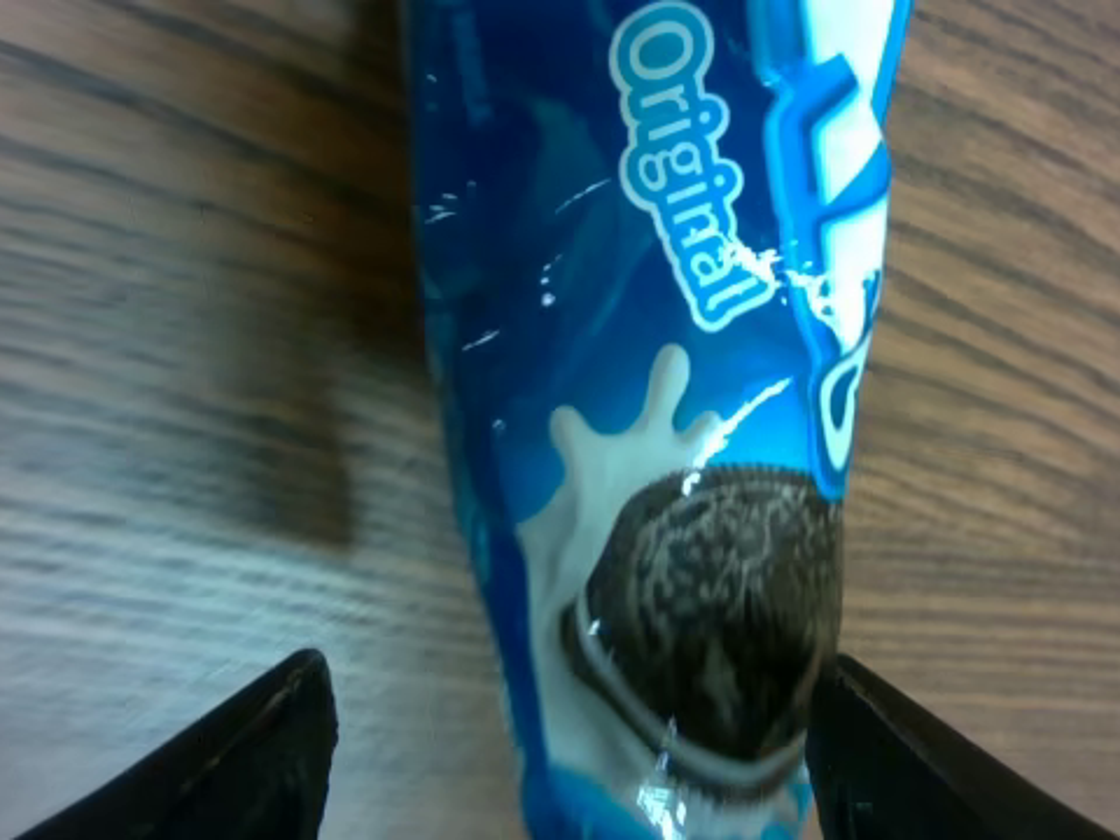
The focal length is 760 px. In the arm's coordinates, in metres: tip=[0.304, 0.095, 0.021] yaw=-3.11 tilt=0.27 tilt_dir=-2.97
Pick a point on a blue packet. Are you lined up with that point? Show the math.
Blue packet: pixel (654, 162)
Spot straight below the gripper: (565, 694)
Gap right in the picture ≈ 0.008 m
Gap up in the picture ≈ 0.064 m
Picture right, in the arm's axes = (cos(yaw), sin(yaw)) = (cos(-3.11), sin(-3.11)) = (-1.000, -0.032)
Picture up, in the arm's axes = (-sin(yaw), cos(yaw)) = (0.032, -1.000)
Move = gap right × picture right + gap up × picture up = 0.008 × (-1.000, -0.032) + 0.064 × (0.032, -1.000) = (-0.006, -0.064) m
New position = tip + move = (0.304, 0.095) + (-0.006, -0.064) = (0.298, 0.031) m
Length of the move = √((-0.006)² + (-0.064)²) = 0.064 m
Lined up (within 0.02 m)? 0.064 ≥ 0.02, so no
